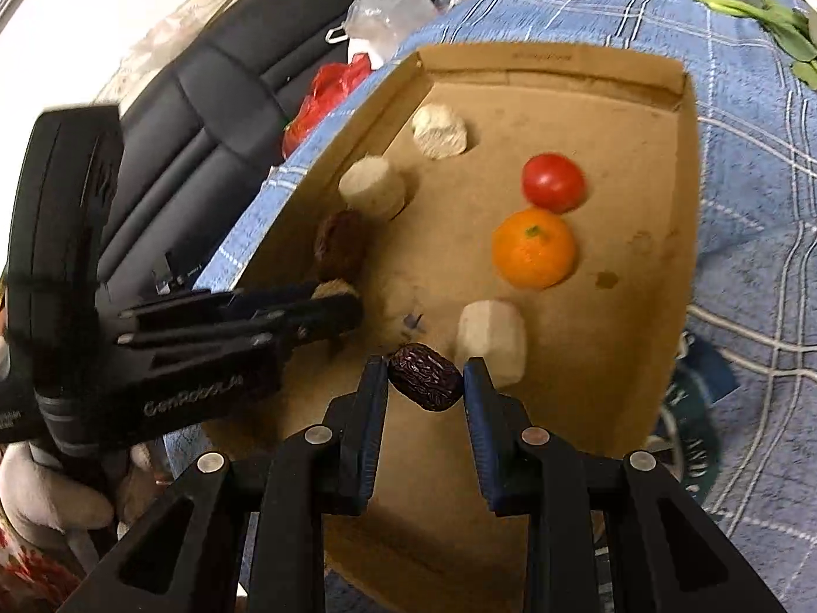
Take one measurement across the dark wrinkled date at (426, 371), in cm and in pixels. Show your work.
True span: about 1.9 cm
Edge pixels: (408, 398), (439, 354)
Span in pixels = sqrt((439 - 408)^2 + (398 - 354)^2) = 54 px
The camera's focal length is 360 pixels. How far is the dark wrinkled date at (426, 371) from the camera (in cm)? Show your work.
Depth = focal length * true span / span in pixels = 360 * 1.9 / 54 = 12.7 cm
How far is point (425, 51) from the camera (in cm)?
24.4
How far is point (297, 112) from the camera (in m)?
0.88
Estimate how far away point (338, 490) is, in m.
0.06
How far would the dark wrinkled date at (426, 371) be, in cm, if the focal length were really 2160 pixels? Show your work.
Depth = focal length * true span / span in pixels = 2160 * 1.9 / 54 = 76.0 cm
